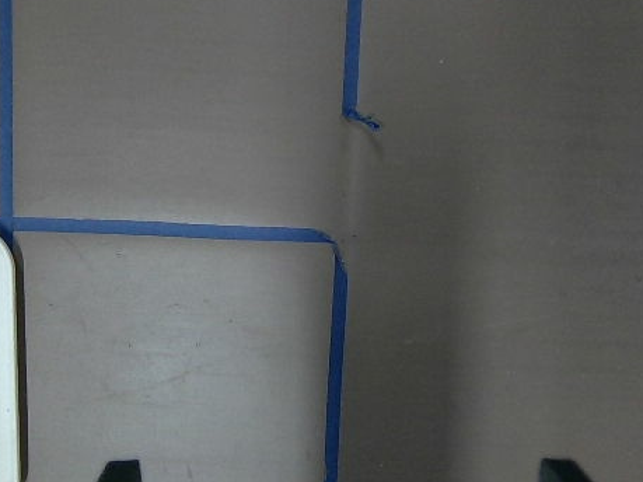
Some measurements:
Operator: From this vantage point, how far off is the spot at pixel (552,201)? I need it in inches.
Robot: Maybe 18.4 inches.
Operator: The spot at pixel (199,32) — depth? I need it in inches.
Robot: Roughly 17.6 inches from the viewpoint.
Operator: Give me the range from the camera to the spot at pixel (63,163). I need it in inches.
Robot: It's 17.9 inches away.
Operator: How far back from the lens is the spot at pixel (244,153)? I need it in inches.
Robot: 18.0 inches or so.
